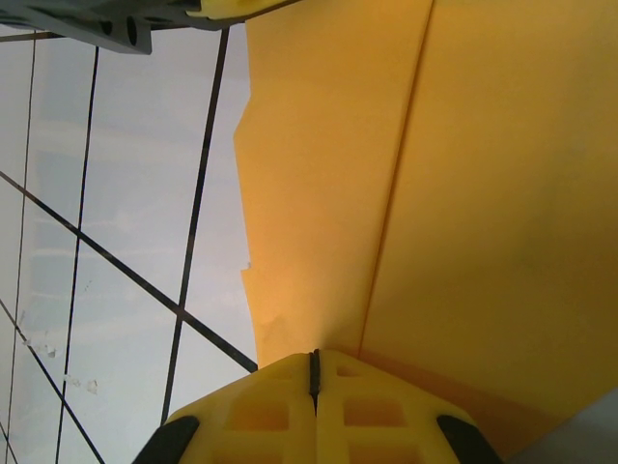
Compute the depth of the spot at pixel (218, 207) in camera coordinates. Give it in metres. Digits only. 0.123
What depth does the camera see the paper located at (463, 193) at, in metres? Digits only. 0.071
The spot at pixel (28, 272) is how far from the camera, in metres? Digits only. 0.255
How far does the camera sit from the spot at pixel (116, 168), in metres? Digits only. 0.169
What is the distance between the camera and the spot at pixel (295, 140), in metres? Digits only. 0.098
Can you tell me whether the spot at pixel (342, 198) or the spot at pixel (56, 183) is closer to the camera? spot at pixel (342, 198)
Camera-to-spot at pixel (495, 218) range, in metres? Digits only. 0.068
